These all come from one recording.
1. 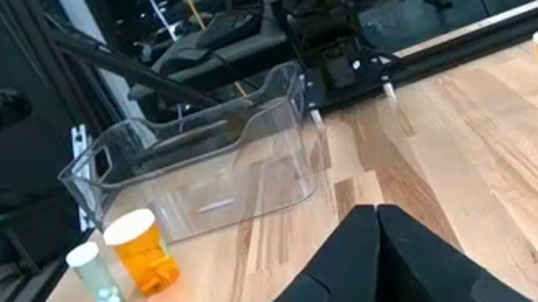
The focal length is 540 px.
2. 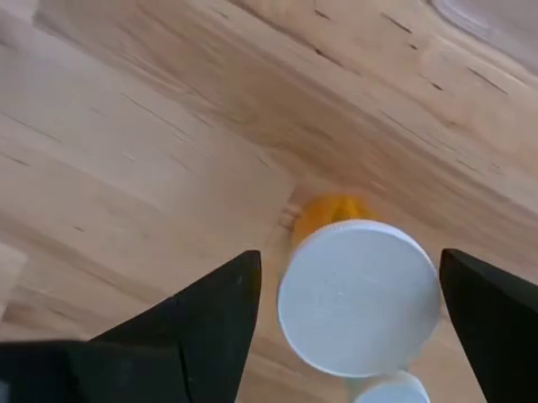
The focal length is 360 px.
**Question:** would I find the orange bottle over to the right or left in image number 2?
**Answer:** right

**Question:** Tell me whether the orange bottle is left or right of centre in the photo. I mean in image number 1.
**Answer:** left

